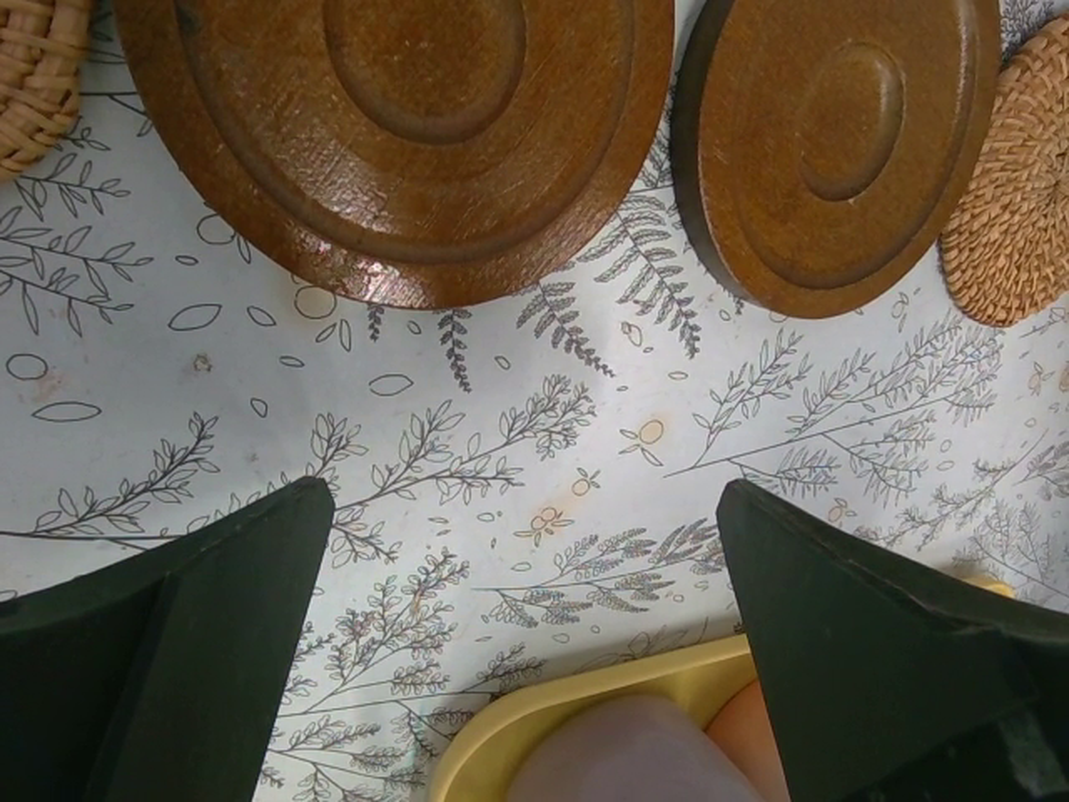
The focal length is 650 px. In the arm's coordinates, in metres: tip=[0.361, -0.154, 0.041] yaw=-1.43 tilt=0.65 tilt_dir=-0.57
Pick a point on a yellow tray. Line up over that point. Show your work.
Yellow tray: pixel (543, 709)
Going straight down, the gripper lands at: (473, 439)
Gap right in the image ≈ 0.019 m
Gap up in the image ≈ -0.103 m
Image right, in the arm's axes = (cos(yaw), sin(yaw)) = (cos(-1.43), sin(-1.43)) = (0.140, -0.990)
Image up, in the arm's axes = (-sin(yaw), cos(yaw)) = (0.990, 0.140)
Move = gap right · image right + gap up · image up = 0.019 · (0.140, -0.990) + (-0.103) · (0.990, 0.140) = (-0.099, -0.033) m
New position = tip + move = (0.361, -0.154) + (-0.099, -0.033) = (0.262, -0.187) m
Distance to move = √((-0.099)² + (-0.033)²) = 0.104 m
Already lined up (within 0.02 m)? 0.104 ≥ 0.02, so no
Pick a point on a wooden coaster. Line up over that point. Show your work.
Wooden coaster: pixel (421, 154)
Going straight down, the gripper lands at: (473, 439)
Gap right in the image ≈ -0.013 m
Gap up in the image ≈ 0.072 m
Image right, in the arm's axes = (cos(yaw), sin(yaw)) = (cos(-1.43), sin(-1.43)) = (0.140, -0.990)
Image up, in the arm's axes = (-sin(yaw), cos(yaw)) = (0.990, 0.140)
Move = gap right · image right + gap up · image up = -0.013 · (0.140, -0.990) + 0.072 · (0.990, 0.140) = (0.069, 0.023) m
New position = tip + move = (0.361, -0.154) + (0.069, 0.023) = (0.430, -0.131) m
Distance to move = √(0.069² + 0.023²) = 0.073 m
Already lined up (within 0.02 m)? 0.073 ≥ 0.02, so no
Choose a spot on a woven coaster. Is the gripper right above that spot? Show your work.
Woven coaster: pixel (1008, 233)
Going straight down, the gripper lands at: (473, 439)
Gap right in the image ≈ 0.198 m
Gap up in the image ≈ 0.045 m
Image right, in the arm's axes = (cos(yaw), sin(yaw)) = (cos(-1.43), sin(-1.43)) = (0.140, -0.990)
Image up, in the arm's axes = (-sin(yaw), cos(yaw)) = (0.990, 0.140)
Move = gap right · image right + gap up · image up = 0.198 · (0.140, -0.990) + 0.045 · (0.990, 0.140) = (0.072, -0.190) m
New position = tip + move = (0.361, -0.154) + (0.072, -0.190) = (0.433, -0.344) m
Distance to move = √(0.072² + (-0.190)²) = 0.203 m
Lined up (within 0.02 m)? 0.203 ≥ 0.02, so no
